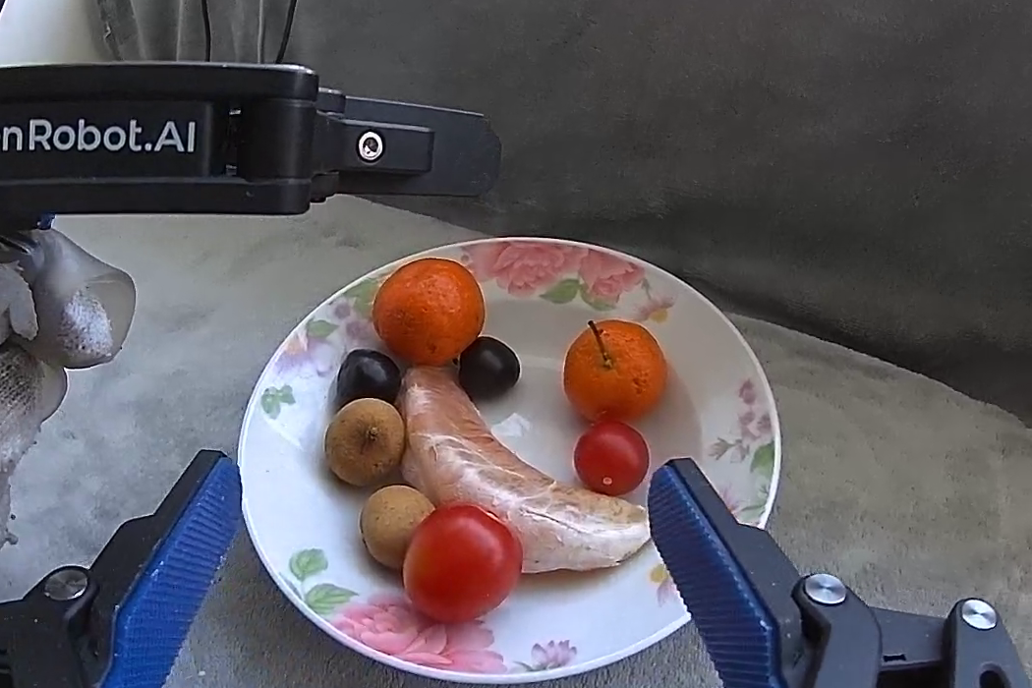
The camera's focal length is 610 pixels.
the location of the large orange at (428, 313) relative to the floral plate at (564, 623), in camera left/right, up/down, forward/back: 0.04 m left, 0.08 m up and 0.07 m forward
To get the large orange at (428, 313) to the position of the cherry tomato at (466, 556), move it in camera terms 0.01 m right, 0.06 m down and 0.07 m back.
